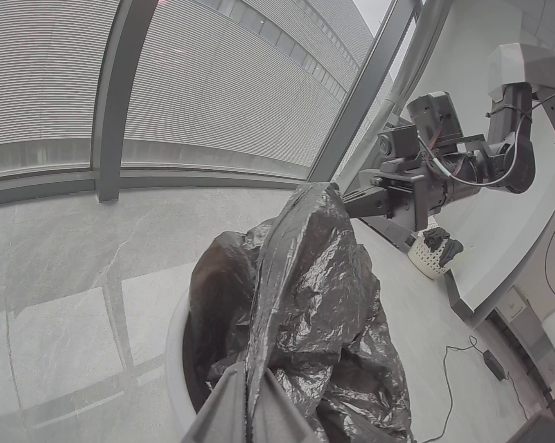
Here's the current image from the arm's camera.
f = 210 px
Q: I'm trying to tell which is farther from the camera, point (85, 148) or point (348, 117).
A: The farther one is point (348, 117).
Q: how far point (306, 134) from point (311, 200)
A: The distance is about 136cm.
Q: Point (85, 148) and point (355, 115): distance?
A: approx 160cm
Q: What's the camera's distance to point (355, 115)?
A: Roughly 147cm from the viewpoint.
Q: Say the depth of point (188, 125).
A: Estimated at 77cm.
